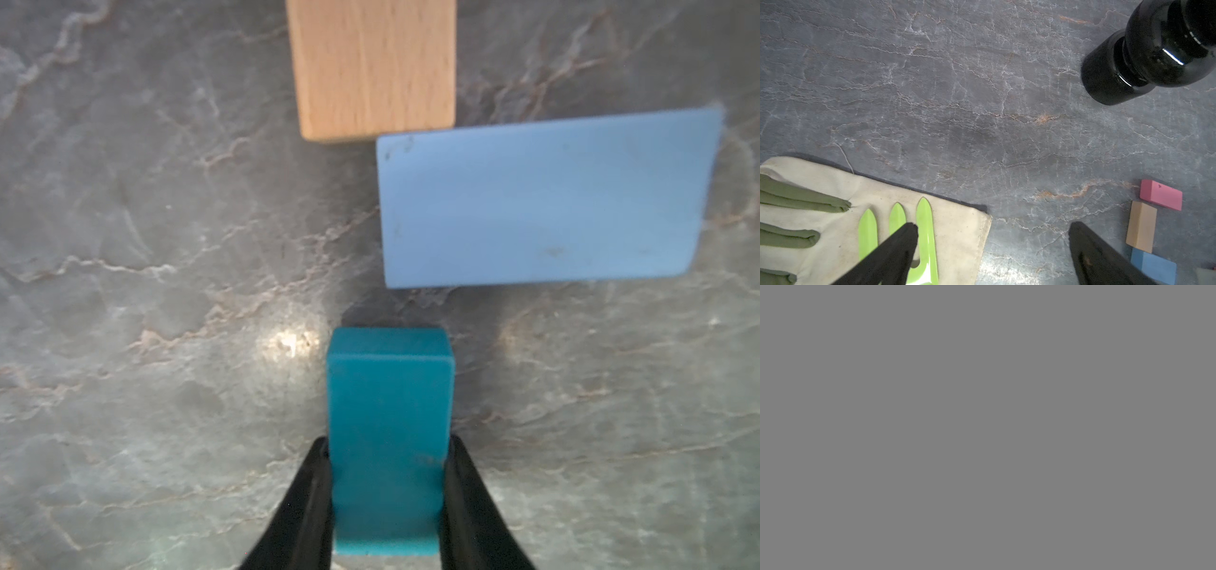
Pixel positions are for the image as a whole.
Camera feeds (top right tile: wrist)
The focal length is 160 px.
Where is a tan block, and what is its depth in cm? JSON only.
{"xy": [1141, 227], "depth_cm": 22.3}
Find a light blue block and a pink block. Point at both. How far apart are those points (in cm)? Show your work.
Light blue block: pixel (1154, 265), depth ≈ 21.9 cm
Pink block: pixel (1161, 194), depth ≈ 23.7 cm
Gap across the image ≈ 9.0 cm
Depth gap = 23.7 - 21.9 = 1.8 cm
Straight-line distance = √(gap across the image² + depth gap²) = √(9.0² + 1.8²) = 9.2 cm
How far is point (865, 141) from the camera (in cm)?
18.3
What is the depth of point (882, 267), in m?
0.069
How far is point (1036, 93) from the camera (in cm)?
23.4
